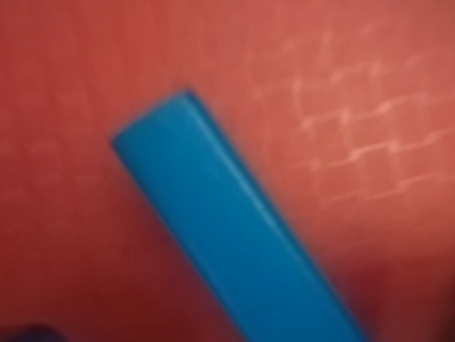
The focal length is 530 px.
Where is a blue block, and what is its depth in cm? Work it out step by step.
Location: (178, 154)
Opposite edges: (225, 308), (305, 251)
Span in the image = √((305 − 225)² + (308 − 251)²) = 98 px
True span ≈ 1.8 cm
Depth = focal length × true span / span in the image = 530 × 1.8 / 98 = 9.7 cm
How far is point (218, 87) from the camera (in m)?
0.11
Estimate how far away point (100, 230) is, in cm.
10.4
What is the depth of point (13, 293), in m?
0.10
